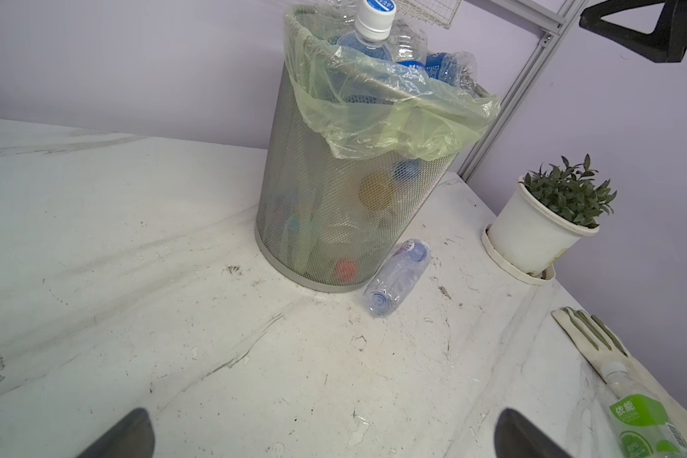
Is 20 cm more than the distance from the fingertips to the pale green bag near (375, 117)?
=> no
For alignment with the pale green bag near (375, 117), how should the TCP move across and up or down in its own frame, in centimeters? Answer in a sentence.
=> Move the gripper 4.7 cm to the right and 4.1 cm up.
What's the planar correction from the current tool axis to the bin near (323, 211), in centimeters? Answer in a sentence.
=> The sideways and vertical offset from the gripper's axis to the bin near (323, 211) is 0.1 cm to the right and 6.8 cm down.
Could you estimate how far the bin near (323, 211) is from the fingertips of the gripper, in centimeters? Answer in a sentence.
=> The bin near (323, 211) is 31.7 cm away.
